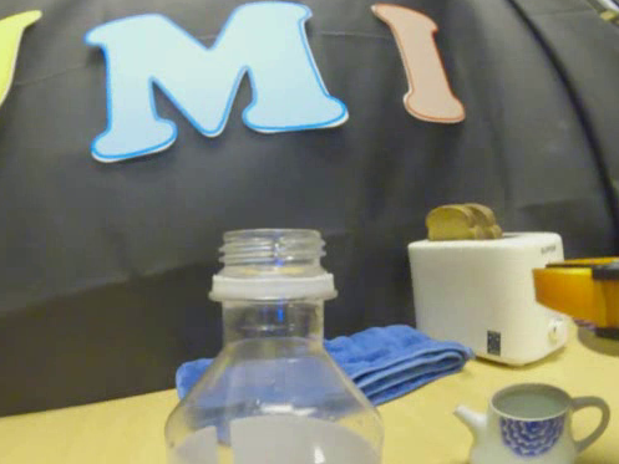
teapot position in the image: column 529, row 438
